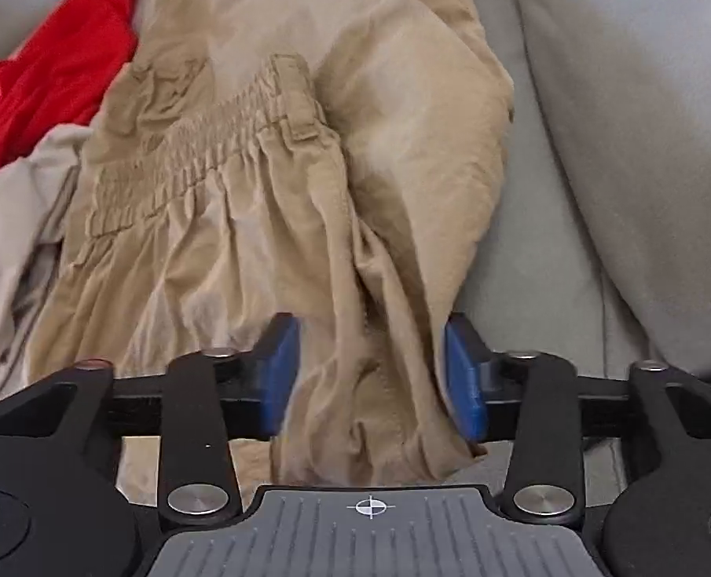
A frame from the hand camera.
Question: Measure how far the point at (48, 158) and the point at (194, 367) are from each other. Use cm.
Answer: about 41.2 cm

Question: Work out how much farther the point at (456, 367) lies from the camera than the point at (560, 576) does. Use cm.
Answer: about 6.2 cm

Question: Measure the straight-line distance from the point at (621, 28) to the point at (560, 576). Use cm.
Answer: about 20.5 cm

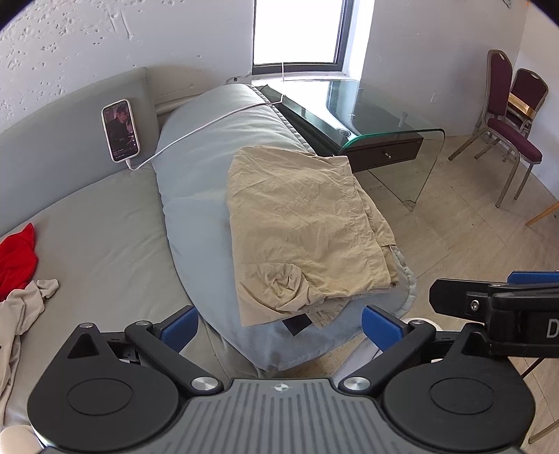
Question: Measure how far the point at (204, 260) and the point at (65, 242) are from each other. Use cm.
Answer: about 37.7 cm

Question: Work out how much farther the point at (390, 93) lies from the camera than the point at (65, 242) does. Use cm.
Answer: about 70.5 cm

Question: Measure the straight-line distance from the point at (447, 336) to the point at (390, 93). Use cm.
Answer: about 143.4 cm

